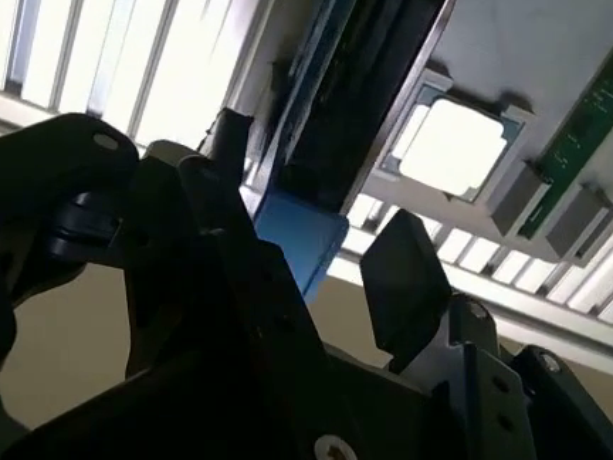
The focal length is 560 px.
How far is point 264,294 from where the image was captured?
0.087 meters

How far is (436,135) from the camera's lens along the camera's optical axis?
0.271 metres

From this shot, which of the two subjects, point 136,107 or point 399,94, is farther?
point 136,107

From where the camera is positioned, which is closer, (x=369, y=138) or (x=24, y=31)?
(x=369, y=138)

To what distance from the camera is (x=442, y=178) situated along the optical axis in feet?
0.929

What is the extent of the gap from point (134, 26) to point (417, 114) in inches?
5.58

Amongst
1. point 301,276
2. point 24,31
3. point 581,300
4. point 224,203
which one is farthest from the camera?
point 581,300

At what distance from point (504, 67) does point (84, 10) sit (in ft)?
0.656

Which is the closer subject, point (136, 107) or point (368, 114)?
point (368, 114)

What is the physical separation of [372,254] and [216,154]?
55 millimetres

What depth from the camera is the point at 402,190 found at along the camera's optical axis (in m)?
0.301

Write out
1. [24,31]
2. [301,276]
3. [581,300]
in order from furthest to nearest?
[581,300], [24,31], [301,276]

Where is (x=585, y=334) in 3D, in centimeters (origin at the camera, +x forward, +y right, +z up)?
(36.6, 17.9, -6.7)

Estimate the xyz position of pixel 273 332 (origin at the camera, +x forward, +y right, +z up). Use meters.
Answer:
(0.080, -0.005, -0.015)

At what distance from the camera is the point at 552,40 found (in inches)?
10.04

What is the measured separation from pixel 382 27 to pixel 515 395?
0.073 metres

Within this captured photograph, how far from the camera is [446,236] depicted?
1.069ft

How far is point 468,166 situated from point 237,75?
123mm

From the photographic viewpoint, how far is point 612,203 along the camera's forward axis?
0.949 ft

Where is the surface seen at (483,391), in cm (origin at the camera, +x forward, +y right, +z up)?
(9.0, 2.8, -2.5)

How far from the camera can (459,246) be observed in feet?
1.080

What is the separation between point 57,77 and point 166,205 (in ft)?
0.681

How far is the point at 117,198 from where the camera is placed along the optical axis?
10.1 centimetres
